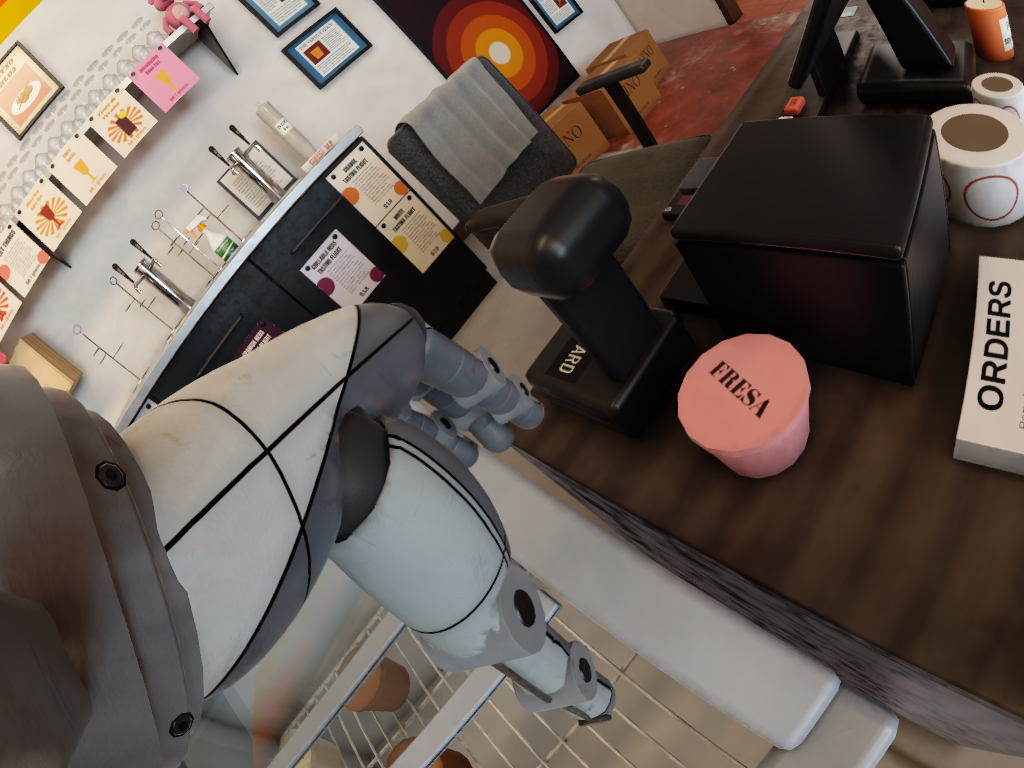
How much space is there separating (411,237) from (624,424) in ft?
5.907

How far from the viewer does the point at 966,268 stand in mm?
270

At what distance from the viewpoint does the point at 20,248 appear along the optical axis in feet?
4.567

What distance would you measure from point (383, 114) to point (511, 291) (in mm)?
1313

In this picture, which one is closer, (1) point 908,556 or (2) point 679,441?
(1) point 908,556

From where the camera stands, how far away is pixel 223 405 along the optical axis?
0.217 feet

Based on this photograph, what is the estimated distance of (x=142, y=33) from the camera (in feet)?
5.327

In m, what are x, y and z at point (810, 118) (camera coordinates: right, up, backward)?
(0.218, 0.194, -0.293)

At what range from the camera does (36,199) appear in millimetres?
1385

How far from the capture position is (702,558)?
327 mm

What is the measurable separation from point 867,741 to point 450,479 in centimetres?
26.6

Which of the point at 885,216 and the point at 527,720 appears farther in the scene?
the point at 527,720

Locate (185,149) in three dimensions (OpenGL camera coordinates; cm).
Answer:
(-159.4, 114.5, -195.2)

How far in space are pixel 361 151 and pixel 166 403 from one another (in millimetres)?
2010

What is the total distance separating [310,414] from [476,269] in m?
2.178

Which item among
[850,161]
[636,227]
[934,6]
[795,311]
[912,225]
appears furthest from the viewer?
[636,227]

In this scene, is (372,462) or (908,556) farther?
(908,556)

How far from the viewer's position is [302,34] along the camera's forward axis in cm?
206.6

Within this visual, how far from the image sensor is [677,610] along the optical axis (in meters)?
0.253

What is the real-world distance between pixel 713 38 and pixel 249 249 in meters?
3.086

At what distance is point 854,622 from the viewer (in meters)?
0.215

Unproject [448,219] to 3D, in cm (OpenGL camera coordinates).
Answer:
(-36.8, 95.4, -283.8)

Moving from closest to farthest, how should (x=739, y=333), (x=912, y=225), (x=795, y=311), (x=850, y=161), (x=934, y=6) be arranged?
(x=912, y=225) < (x=850, y=161) < (x=795, y=311) < (x=739, y=333) < (x=934, y=6)
